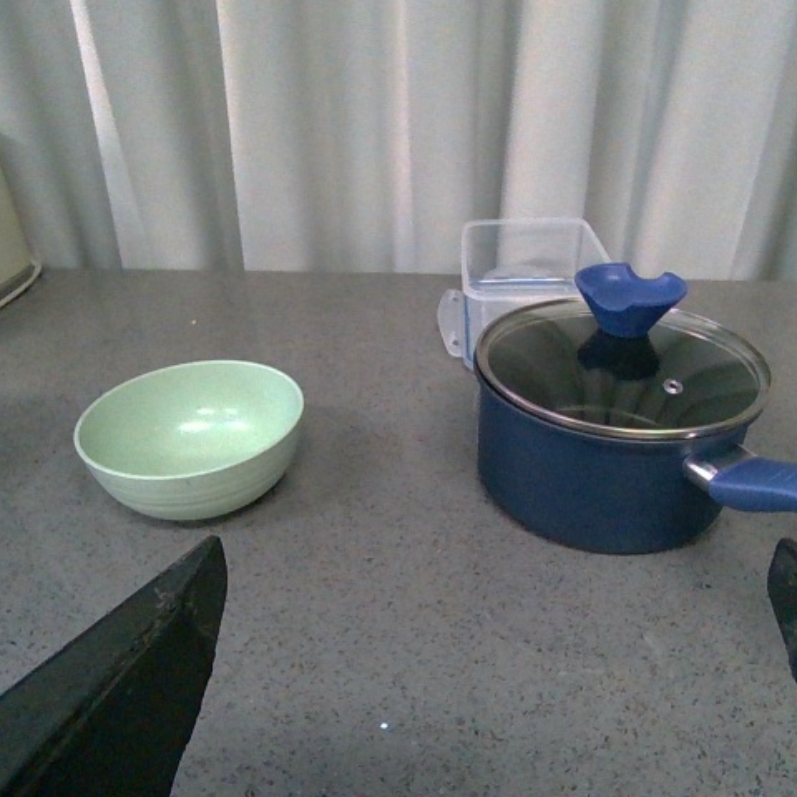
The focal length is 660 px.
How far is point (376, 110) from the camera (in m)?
0.693
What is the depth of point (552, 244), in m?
0.721
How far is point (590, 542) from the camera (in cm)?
36.7
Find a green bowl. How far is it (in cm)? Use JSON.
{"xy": [188, 440], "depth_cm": 44.9}
